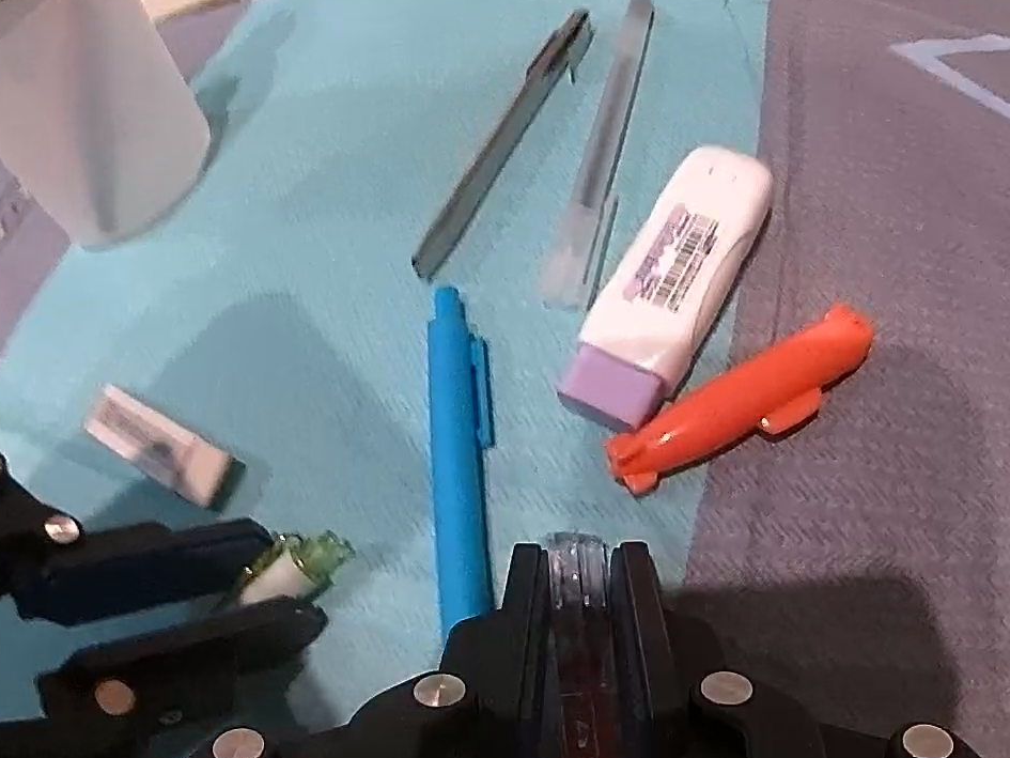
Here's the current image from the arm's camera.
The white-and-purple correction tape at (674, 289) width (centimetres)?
2.5
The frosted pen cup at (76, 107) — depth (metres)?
0.149
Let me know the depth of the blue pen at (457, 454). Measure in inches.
5.5
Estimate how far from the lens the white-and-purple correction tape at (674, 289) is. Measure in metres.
0.144
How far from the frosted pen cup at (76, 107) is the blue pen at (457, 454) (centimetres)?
16.9
